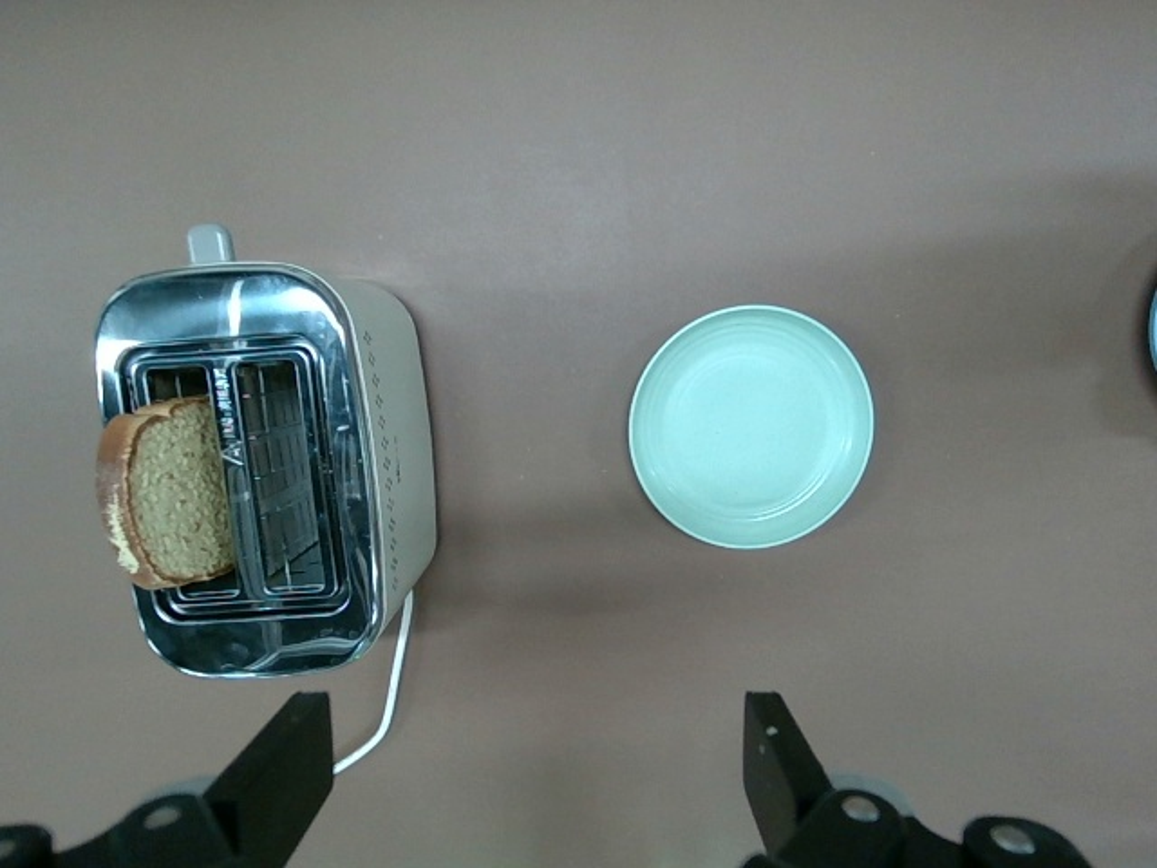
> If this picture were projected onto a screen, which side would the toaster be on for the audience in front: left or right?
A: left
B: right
A
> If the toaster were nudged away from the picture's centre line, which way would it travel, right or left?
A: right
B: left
B
